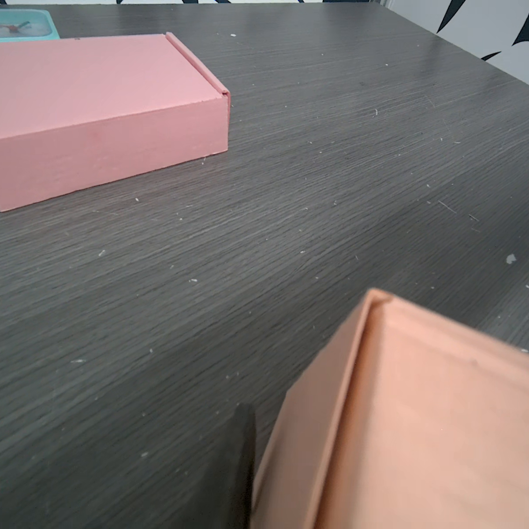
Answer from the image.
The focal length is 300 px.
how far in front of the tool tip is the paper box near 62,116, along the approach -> about 11.8 cm
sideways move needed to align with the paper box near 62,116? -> left by 11.9 cm
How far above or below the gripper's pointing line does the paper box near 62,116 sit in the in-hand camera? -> up by 7.7 cm
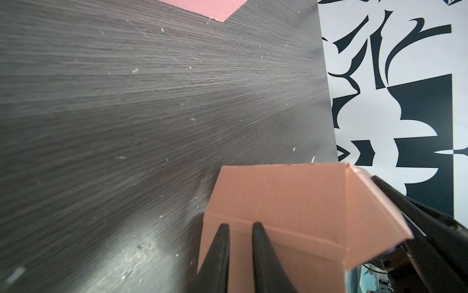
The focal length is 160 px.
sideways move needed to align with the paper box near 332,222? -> right by 4.5 cm
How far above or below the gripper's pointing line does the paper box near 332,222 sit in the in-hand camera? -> up by 1.9 cm
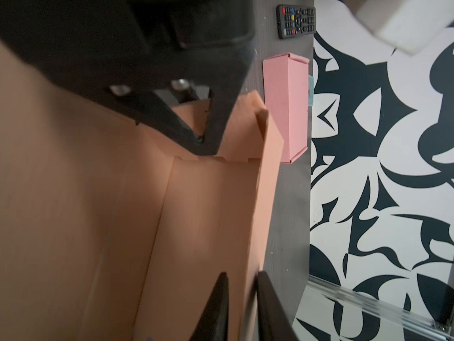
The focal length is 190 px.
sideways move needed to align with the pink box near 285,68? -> right by 6.4 cm
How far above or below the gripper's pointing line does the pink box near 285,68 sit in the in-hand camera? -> up by 9.0 cm
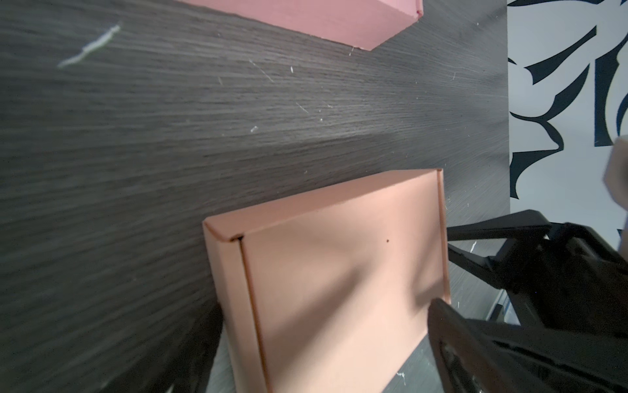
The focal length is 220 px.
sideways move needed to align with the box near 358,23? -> right by 2.4 cm
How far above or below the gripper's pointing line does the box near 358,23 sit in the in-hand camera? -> up by 11.1 cm
